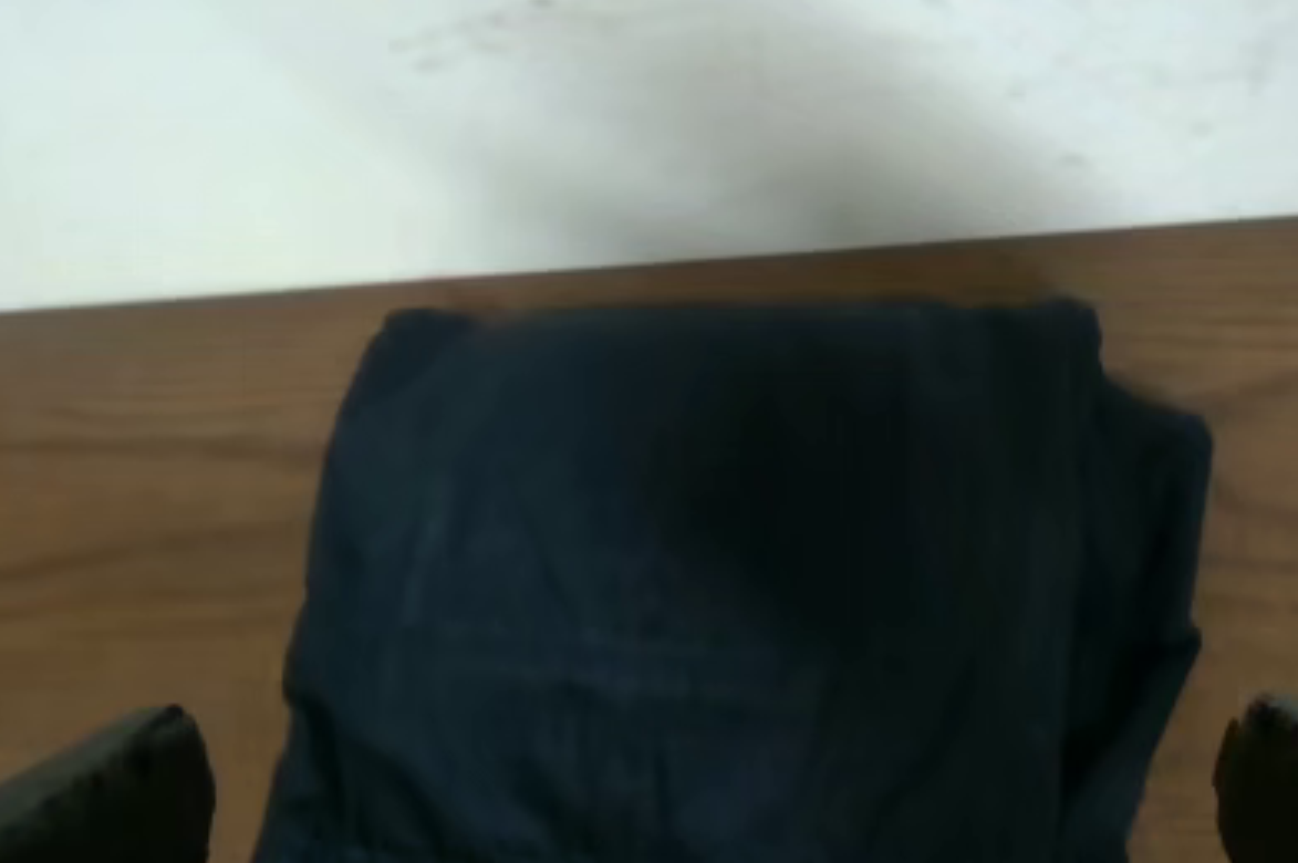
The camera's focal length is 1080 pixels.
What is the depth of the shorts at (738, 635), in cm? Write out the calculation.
Physical size ≈ 29.2 cm
Opposite edges: (293, 635), (1196, 635)
Size in the image = 1196 - 293 = 903 px
Distance = focal length · physical size / size in the image = 1080 · 29.2 / 903 = 34.9 cm
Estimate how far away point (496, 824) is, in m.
0.321
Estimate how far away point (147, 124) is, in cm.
40.6
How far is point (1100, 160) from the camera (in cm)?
40.6
